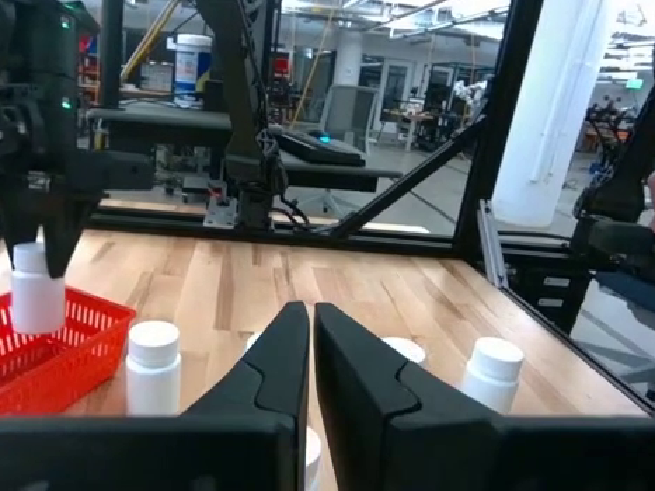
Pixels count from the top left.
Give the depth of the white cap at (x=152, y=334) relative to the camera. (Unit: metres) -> Looks like 0.330 m.
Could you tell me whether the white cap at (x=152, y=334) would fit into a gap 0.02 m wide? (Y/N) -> N
